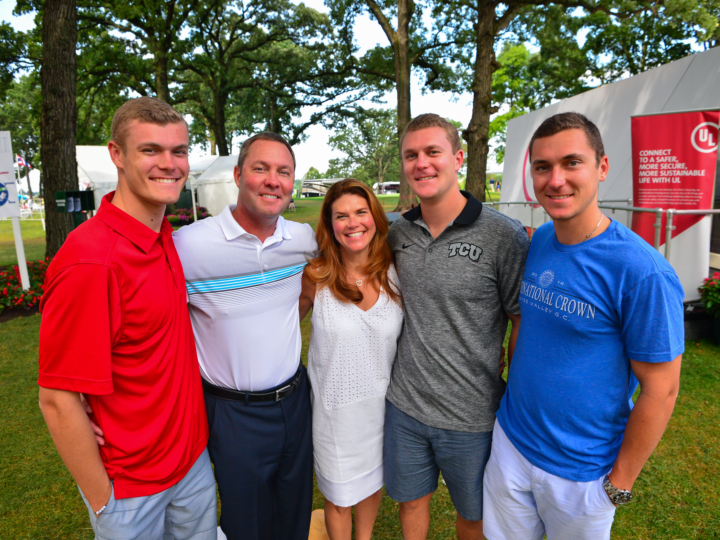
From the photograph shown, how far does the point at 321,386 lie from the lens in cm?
245

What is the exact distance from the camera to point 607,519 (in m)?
1.78

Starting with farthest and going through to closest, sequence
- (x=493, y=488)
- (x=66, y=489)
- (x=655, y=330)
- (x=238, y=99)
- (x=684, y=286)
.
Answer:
(x=238, y=99) → (x=684, y=286) → (x=66, y=489) → (x=493, y=488) → (x=655, y=330)

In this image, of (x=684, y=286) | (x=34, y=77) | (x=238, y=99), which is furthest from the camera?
(x=238, y=99)

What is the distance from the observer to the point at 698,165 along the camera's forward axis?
575 cm

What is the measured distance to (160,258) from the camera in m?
1.85

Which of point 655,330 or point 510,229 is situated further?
point 510,229

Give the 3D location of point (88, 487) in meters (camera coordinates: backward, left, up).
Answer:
(-1.64, 1.03, -0.83)

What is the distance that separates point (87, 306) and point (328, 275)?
126cm

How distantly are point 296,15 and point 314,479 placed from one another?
2235 cm

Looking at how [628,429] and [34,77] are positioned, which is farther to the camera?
[34,77]

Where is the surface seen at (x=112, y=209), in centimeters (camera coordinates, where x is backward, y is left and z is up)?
(-173, 99, 24)

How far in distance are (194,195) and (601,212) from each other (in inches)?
873

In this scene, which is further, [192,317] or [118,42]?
[118,42]

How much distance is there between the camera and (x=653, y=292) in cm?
158

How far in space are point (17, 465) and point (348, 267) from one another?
3589mm

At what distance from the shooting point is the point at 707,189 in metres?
5.80

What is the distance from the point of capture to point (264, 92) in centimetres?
2405

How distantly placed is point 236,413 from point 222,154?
25.5 metres

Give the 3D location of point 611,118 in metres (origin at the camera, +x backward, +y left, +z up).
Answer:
(-10.82, -6.34, 3.81)

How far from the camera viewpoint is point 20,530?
3087 mm

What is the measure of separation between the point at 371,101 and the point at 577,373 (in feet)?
82.6

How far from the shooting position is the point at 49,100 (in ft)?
26.2
